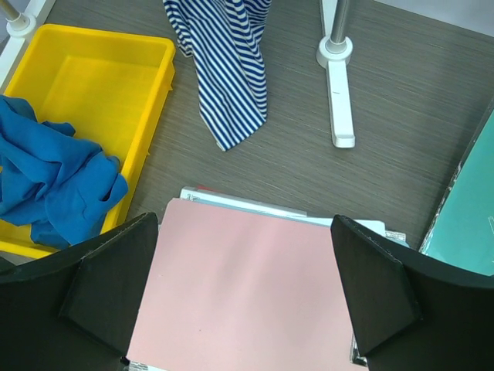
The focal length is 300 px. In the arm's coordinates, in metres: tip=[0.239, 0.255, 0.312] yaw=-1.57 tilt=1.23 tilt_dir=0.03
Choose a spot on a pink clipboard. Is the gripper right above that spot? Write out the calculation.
Pink clipboard: at (244, 291)
Spot straight below the gripper: (262, 269)
Error right in the image ≈ -0.024 m
Error up in the image ≈ -0.028 m
Image right, in the arm's axes = (cos(yaw), sin(yaw)) = (cos(-1.57), sin(-1.57)) = (0.001, -1.000)
Image up, in the arm's axes = (-sin(yaw), cos(yaw)) = (1.000, 0.001)
Move = error right × image right + error up × image up = -0.024 × (0.001, -1.000) + (-0.028) × (1.000, 0.001) = (-0.028, 0.024) m
Target = tip + move = (0.239, 0.255) + (-0.028, 0.024) = (0.211, 0.279) m
Length of the move = √((-0.028)² + 0.024²) = 0.037 m
Lined up (within 0.02 m)? 0.037 ≥ 0.02, so no
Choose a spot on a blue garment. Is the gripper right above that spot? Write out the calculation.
Blue garment: at (60, 183)
Spot straight below the gripper: (262, 269)
Error right in the image ≈ -0.278 m
Error up in the image ≈ 0.111 m
Image right, in the arm's axes = (cos(yaw), sin(yaw)) = (cos(-1.57), sin(-1.57)) = (0.001, -1.000)
Image up, in the arm's axes = (-sin(yaw), cos(yaw)) = (1.000, 0.001)
Move = error right × image right + error up × image up = -0.278 × (0.001, -1.000) + 0.111 × (1.000, 0.001) = (0.111, 0.278) m
Target = tip + move = (0.239, 0.255) + (0.111, 0.278) = (0.350, 0.533) m
Length of the move = √(0.111² + 0.278²) = 0.299 m
Lined up (within 0.02 m)? 0.299 ≥ 0.02, so no
